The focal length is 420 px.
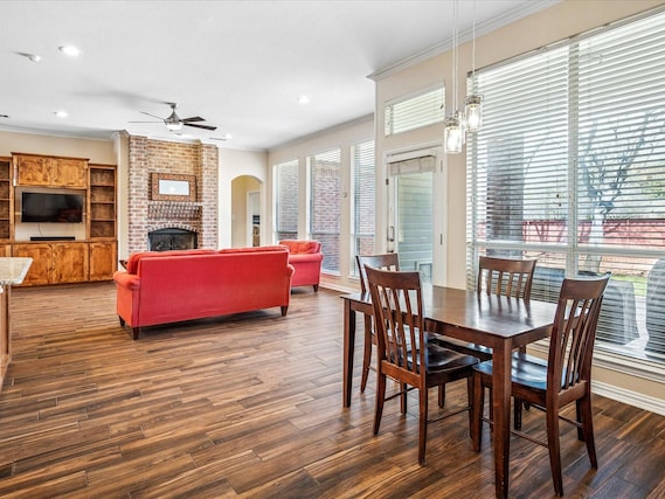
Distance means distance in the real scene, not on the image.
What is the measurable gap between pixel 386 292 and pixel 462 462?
0.93m

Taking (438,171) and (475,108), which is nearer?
(475,108)

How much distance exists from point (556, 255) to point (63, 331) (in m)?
4.94

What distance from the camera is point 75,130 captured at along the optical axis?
309 inches

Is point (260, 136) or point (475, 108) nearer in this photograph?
point (475, 108)

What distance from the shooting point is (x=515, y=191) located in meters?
3.64

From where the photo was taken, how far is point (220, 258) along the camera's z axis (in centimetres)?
468

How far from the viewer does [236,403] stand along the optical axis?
9.22ft

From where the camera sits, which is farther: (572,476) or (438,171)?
(438,171)

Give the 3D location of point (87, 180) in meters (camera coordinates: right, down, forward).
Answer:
(-4.61, -1.30, 7.94)

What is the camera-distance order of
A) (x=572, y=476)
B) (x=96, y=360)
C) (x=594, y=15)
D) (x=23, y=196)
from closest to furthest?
(x=572, y=476)
(x=594, y=15)
(x=96, y=360)
(x=23, y=196)

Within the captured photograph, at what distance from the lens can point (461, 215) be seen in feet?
13.3

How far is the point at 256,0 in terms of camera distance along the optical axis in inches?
134

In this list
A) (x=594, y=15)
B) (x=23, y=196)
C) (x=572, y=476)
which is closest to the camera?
(x=572, y=476)

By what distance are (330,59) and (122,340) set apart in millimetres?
3653

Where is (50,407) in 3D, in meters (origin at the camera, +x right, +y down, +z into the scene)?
(-1.82, 1.02, 2.74)

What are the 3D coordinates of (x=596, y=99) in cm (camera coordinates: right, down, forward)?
(194, -110, 308)

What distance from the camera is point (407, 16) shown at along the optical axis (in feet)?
11.9

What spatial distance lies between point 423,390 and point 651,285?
193 centimetres

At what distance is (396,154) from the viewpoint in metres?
4.79

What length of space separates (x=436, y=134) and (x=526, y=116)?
95 centimetres

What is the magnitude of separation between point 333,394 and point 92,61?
14.4ft

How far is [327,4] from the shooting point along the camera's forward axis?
135 inches
